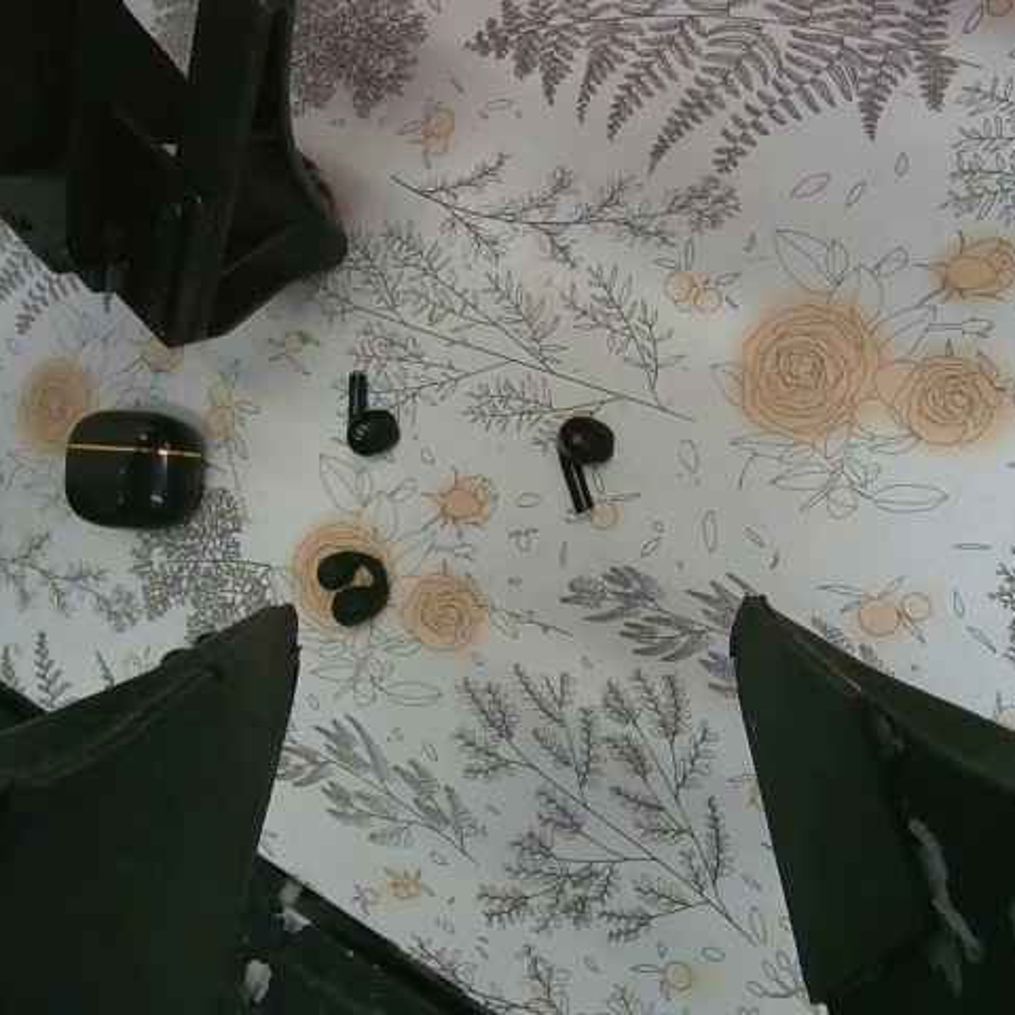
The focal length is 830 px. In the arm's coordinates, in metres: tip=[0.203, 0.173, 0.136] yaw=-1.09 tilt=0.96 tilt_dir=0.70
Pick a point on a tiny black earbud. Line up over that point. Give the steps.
Tiny black earbud: at (356, 603)
Going straight down, the gripper lands at: (635, 595)
Offset right in the picture ≈ -0.094 m
Offset up in the picture ≈ -0.004 m
Picture right, in the arm's axes = (cos(yaw), sin(yaw)) = (cos(-1.09), sin(-1.09)) = (0.462, -0.887)
Picture up, in the arm's axes = (-sin(yaw), cos(yaw)) = (0.887, 0.462)
Move = offset right × picture right + offset up × picture up = -0.094 × (0.462, -0.887) + (-0.004) × (0.887, 0.462) = (-0.047, 0.082) m
Target = tip + move = (0.203, 0.173) + (-0.047, 0.082) = (0.156, 0.255) m
Length of the move = √((-0.047)² + 0.082²) = 0.095 m
Lined up before the move (within 0.02 m)? 0.095 ≥ 0.02, so no
